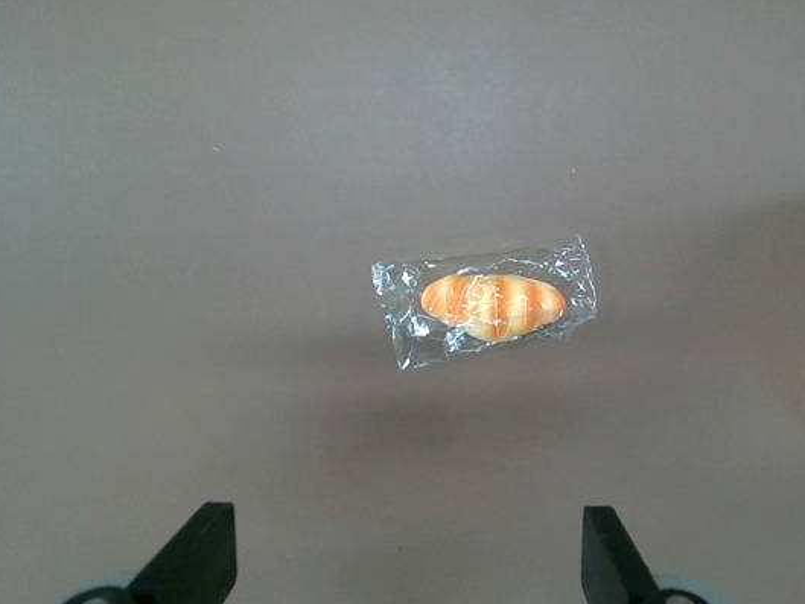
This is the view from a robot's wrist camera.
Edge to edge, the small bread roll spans 6.0 cm.
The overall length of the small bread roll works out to 12.4 cm.
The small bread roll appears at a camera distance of 50.7 cm.
